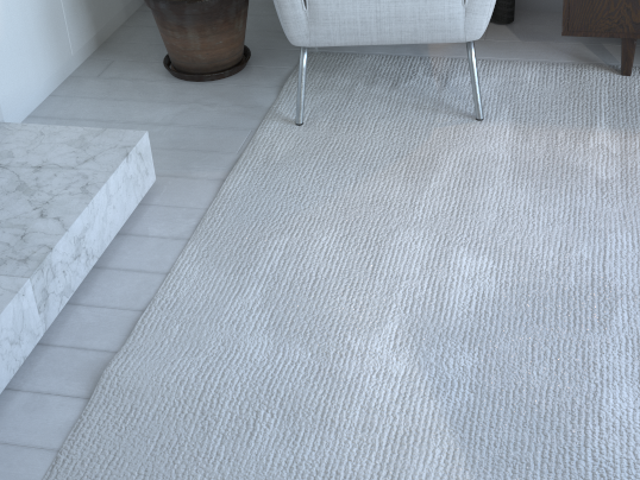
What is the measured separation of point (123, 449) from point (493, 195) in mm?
1028

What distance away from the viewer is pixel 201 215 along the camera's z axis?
2.43 m

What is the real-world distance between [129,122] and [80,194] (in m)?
0.63

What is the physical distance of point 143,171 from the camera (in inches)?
96.7

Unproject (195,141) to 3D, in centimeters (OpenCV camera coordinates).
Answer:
(-32, -25, 272)

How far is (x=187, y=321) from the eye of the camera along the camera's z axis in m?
2.09

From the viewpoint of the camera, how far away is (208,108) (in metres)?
2.87

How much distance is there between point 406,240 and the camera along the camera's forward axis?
2275mm

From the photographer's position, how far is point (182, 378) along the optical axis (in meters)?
1.95

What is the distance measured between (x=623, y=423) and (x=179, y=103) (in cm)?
160

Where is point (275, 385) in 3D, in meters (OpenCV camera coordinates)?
(-0.08, 0.26, 1.92)

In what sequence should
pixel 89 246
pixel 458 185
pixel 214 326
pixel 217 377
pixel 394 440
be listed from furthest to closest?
pixel 458 185
pixel 89 246
pixel 214 326
pixel 217 377
pixel 394 440

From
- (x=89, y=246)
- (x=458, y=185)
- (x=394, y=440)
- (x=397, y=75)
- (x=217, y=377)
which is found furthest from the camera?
(x=397, y=75)

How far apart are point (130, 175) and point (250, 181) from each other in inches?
11.6

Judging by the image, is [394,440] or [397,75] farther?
[397,75]

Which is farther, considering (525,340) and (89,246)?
(89,246)

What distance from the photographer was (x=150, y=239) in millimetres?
2359

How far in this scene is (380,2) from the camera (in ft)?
8.34

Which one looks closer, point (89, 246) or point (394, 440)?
point (394, 440)

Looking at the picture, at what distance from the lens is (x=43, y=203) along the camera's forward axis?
2220mm

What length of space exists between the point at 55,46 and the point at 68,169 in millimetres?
791

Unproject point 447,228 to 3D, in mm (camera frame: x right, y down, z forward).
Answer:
(279, -25, 2299)

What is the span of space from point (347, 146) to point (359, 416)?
0.96 metres
